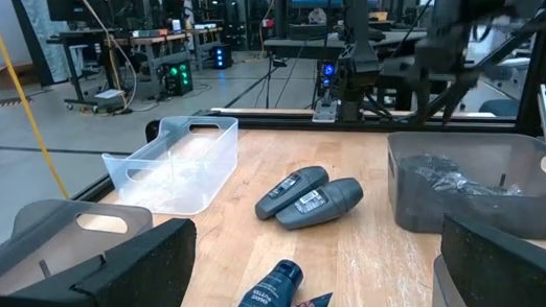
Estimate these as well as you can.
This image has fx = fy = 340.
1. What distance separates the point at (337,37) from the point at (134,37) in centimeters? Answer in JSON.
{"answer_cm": 293}
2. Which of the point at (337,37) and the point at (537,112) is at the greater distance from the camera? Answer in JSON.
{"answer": "point at (337,37)"}
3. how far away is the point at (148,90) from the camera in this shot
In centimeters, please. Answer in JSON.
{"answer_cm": 383}
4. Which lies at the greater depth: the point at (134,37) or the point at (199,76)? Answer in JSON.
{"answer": "point at (199,76)"}
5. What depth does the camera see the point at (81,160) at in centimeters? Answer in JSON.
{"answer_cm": 262}
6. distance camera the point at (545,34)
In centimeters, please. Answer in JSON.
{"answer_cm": 58}
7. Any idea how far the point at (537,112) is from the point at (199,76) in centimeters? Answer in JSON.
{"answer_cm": 459}
